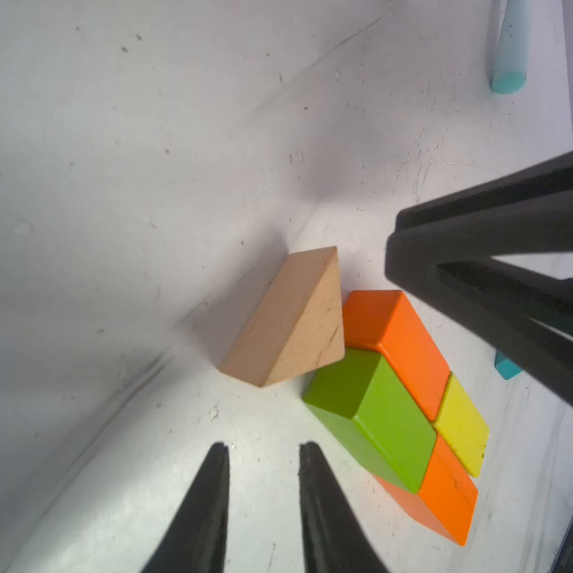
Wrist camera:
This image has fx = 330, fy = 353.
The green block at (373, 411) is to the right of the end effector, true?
yes

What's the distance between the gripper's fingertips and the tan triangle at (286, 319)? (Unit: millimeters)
43 mm away.

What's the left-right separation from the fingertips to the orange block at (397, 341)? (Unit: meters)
0.06 m right, more or less.

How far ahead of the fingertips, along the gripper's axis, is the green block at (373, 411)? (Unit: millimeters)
34 mm in the pointing direction.

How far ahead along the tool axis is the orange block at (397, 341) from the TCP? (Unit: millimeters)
Roughly 57 mm ahead of the tips.

